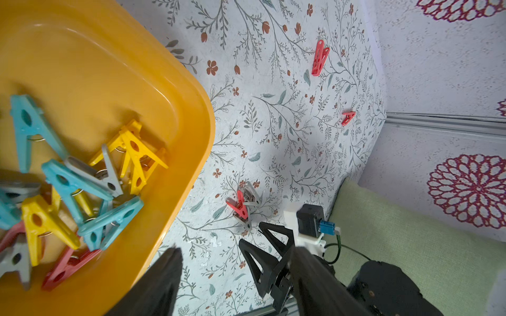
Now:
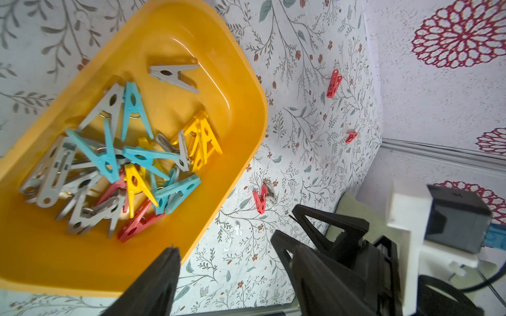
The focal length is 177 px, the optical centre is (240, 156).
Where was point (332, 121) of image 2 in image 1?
[323, 102]
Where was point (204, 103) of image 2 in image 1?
[135, 108]
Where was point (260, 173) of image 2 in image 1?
[235, 177]
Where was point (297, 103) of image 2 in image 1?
[273, 88]
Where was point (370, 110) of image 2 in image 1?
[369, 84]
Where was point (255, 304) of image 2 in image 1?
[251, 308]
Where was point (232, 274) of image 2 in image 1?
[216, 286]
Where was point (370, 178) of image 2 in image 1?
[374, 159]
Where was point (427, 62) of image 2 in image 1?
[436, 16]
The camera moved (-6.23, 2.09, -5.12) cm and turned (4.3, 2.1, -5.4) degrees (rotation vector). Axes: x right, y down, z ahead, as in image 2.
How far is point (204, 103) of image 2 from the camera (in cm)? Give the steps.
In image 1: (135, 108)
Lens distortion: small
Without the rotation = (135, 108) rotated by (-4.3, -2.1, 5.4) degrees = (133, 111)
Disparity in x = 133 - 204 = -71 px
Pixels from centre = 133 - 240 = -107 px
Depth = (focal length × move right - pixels from centre × move ahead) / disparity = (177 × (-6.23) - (-107) × (-5.12)) / (-71) = (-1102.71 - 547.84) / (-71) = -1650.55 / (-71) = 23.2 cm
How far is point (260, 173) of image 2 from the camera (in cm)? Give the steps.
In image 1: (235, 177)
Lens distortion: small
Without the rotation = (235, 177) rotated by (-4.3, -2.1, 5.4) degrees = (226, 190)
Disparity in x = 226 - 260 = -34 px
Pixels from centre = 226 - 240 = -14 px
Depth = (focal length × move right - pixels from centre × move ahead) / disparity = (177 × (-6.23) - (-14) × (-5.12)) / (-34) = (-1102.71 - 71.68) / (-34) = -1174.39 / (-34) = 34.5 cm
